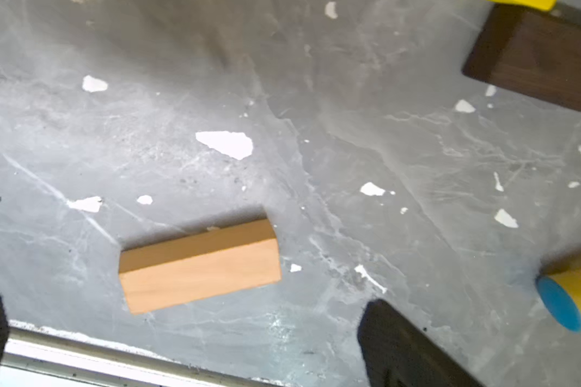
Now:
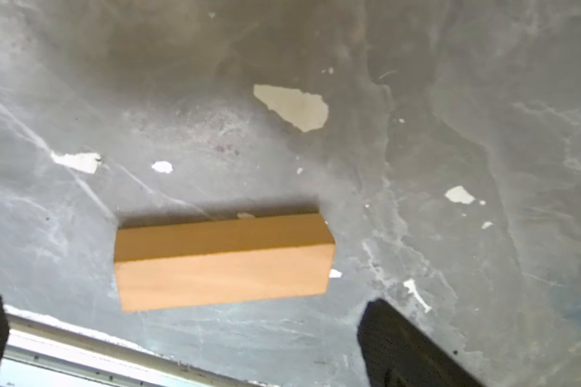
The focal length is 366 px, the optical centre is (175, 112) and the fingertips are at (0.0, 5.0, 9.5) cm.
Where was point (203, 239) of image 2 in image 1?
[182, 249]
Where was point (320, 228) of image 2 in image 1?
[268, 229]
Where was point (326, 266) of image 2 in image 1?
[275, 256]
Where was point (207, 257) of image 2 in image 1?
[185, 261]
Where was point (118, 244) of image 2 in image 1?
[122, 262]
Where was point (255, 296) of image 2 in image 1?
[228, 288]
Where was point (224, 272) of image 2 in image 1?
[200, 271]
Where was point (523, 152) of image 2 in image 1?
[407, 149]
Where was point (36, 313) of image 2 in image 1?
[70, 332]
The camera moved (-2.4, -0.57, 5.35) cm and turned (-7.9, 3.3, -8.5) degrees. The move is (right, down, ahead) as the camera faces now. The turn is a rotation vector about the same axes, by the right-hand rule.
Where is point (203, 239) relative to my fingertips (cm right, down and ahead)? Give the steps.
In image 1: (182, 249)
Lens distortion: small
Corrected for the turn = (182, 249) rotated by (7.9, -3.3, 8.5) degrees = (145, 192)
Shift in x = 145 - 203 = -58 px
Pixels from centre = 145 - 175 = -30 px
Depth = (focal length * move right - pixels from centre * move ahead) / shift = (366 * (-2.4) - (-30) * 5.35) / (-58) = (-878.4 - (-160.5)) / (-58) = -717.9 / (-58) = 12.4 cm
Right of the camera ≈ 0.9 cm
Down from the camera ≈ 4.0 cm
Offset = (right, down, depth) - fingertips = (0.9, 4.0, 12.4) - (0.0, 5.0, 9.5) = (0.9, -1.0, 2.9) cm
Would the fingertips close on that exact spot? no
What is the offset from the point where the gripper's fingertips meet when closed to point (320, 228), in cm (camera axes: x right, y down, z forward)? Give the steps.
In image 1: (268, 229)
Lens distortion: small
Corrected for the turn = (268, 229) rotated by (7.9, -3.3, 8.5) degrees = (229, 185)
Shift in x = 229 - 320 = -91 px
Pixels from centre = 229 - 175 = 54 px
Depth = (focal length * move right - pixels from centre * move ahead) / shift = (366 * (-2.4) - 54 * 5.35) / (-91) = (-878.4 - 288.9) / (-91) = -1167.3 / (-91) = 12.8 cm
Right of the camera ≈ 5.1 cm
Down from the camera ≈ 3.8 cm
Offset = (right, down, depth) - fingertips = (5.1, 3.8, 12.8) - (0.0, 5.0, 9.5) = (5.1, -1.2, 3.3) cm
Would the fingertips close on that exact spot? no
